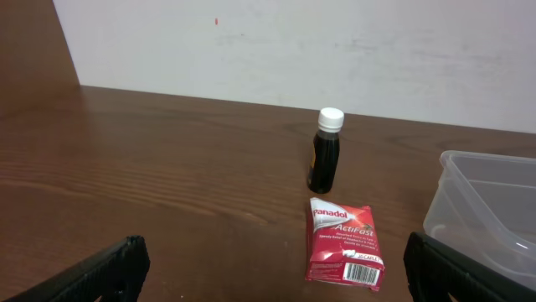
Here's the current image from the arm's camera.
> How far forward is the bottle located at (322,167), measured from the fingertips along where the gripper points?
23.3 centimeters along the approach axis.
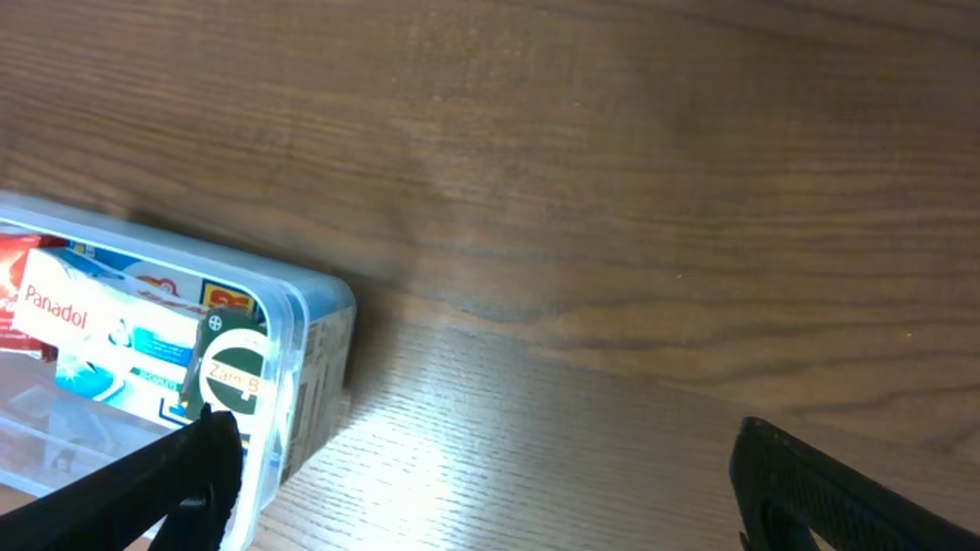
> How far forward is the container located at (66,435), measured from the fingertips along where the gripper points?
17.4 centimeters along the approach axis.
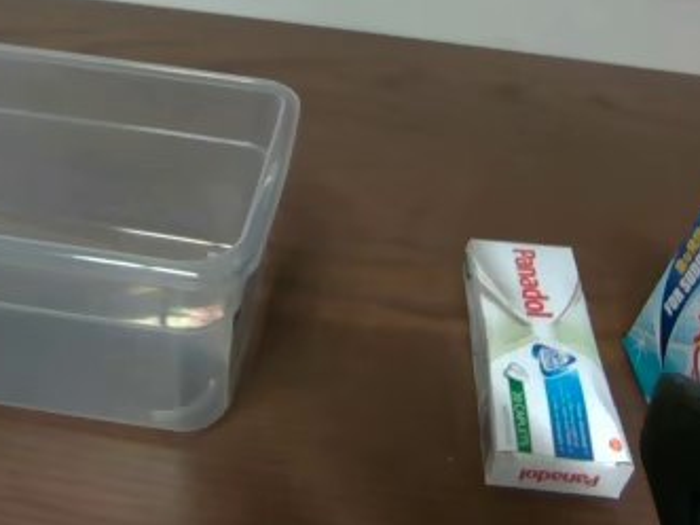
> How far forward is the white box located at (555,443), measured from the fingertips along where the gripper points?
11.9 centimeters along the approach axis.
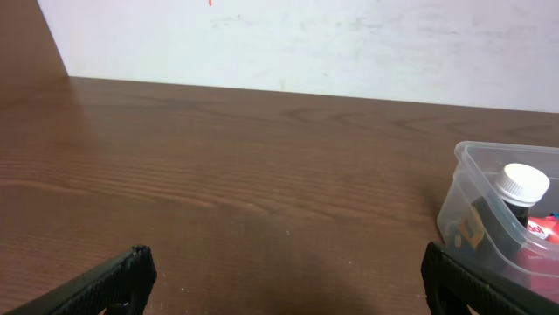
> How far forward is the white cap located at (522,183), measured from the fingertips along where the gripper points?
10.3 centimeters along the approach axis.
